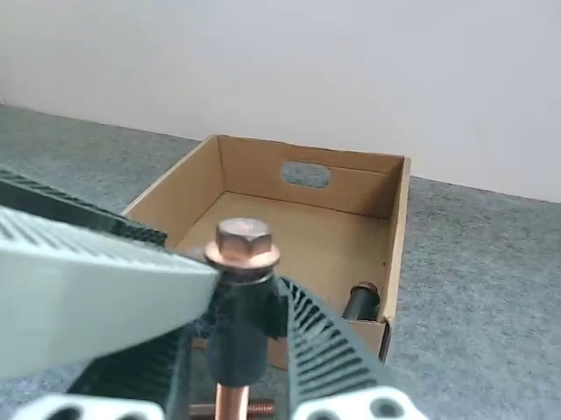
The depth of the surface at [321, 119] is 45 centimeters.
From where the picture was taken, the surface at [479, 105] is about 38 centimeters away.
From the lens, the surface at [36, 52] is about 56 centimeters away.
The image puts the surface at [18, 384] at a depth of 25 centimeters.
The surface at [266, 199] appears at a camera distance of 41 centimeters.
